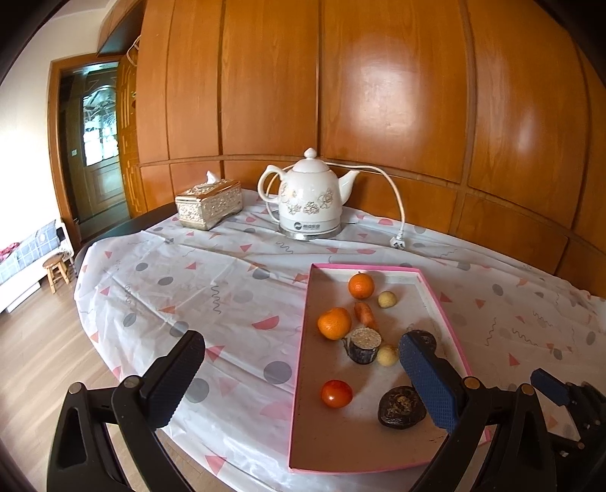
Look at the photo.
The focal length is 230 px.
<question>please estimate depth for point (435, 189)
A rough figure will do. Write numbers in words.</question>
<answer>Forty-eight centimetres.</answer>
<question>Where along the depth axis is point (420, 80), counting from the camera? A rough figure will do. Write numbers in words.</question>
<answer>Thirty-six centimetres.</answer>
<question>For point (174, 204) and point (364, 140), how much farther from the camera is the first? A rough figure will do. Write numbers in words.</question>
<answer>Twenty-nine centimetres.</answer>
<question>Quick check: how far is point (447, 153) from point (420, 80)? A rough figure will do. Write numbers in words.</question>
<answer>Nineteen centimetres.</answer>
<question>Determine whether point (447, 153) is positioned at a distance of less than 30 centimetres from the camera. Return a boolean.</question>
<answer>False</answer>
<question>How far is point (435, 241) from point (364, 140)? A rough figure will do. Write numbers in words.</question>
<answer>Thirty-one centimetres.</answer>
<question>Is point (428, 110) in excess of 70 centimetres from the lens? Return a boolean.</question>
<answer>False</answer>
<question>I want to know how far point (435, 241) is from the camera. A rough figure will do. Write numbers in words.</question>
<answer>Fifty centimetres.</answer>
